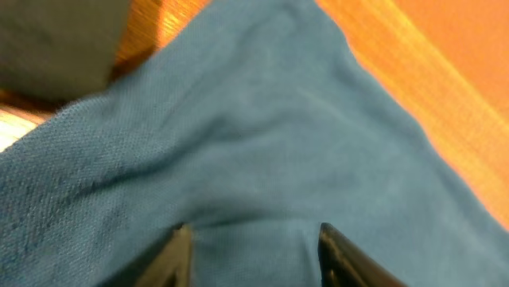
Q: Teleop check — nudging the hand 2 centimetres forward, would it still be short of the cloth at <250, 142>? Reply YES or NO.
A: YES
Q: From the end effector's own viewpoint, up or down to point at the cloth at <250, 142>?
A: up
